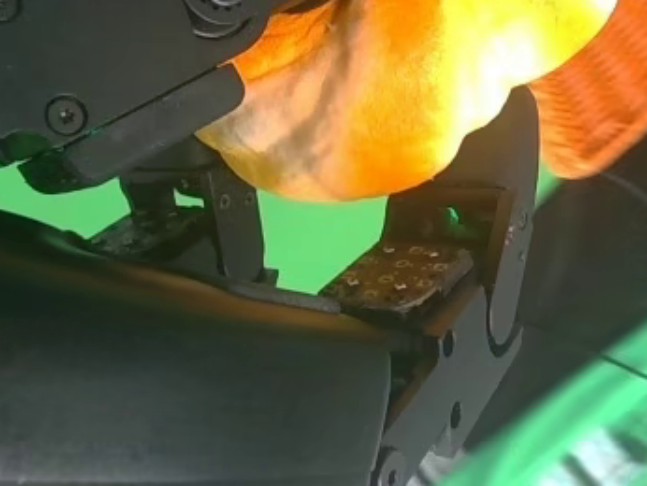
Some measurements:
> Compute the depth of the spot at (161, 118) in camera coordinates.
(A) 8 cm
(B) 19 cm
(C) 12 cm
(D) 5 cm
(A)
> Camera distance of the spot at (548, 335)?
(A) 176 cm
(B) 85 cm
(C) 20 cm
(D) 41 cm
(B)
> Does the spot at (644, 301) appear closer to the camera than the spot at (12, 79) in this picture?
(A) Yes
(B) No
(B)
> How far off is the spot at (236, 434) from whoever took this picture?
(A) 7 cm
(B) 5 cm
(A)
> What's the depth to the spot at (208, 43)?
(A) 8 cm
(B) 2 cm
(C) 3 cm
(D) 5 cm
(A)
> Give me the depth of the spot at (182, 86).
(A) 8 cm
(B) 6 cm
(C) 11 cm
(D) 4 cm
(A)
